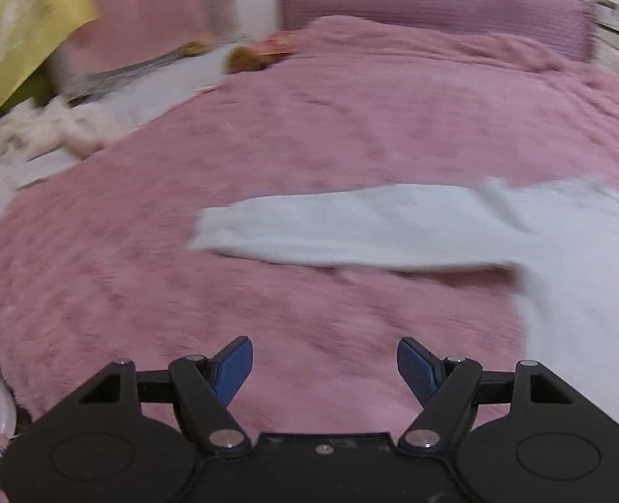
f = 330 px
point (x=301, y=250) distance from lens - 419 mm
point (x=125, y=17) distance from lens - 943 mm
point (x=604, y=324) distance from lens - 256 mm
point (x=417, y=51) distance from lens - 1351 mm
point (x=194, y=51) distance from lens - 1320 mm
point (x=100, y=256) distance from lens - 466 mm
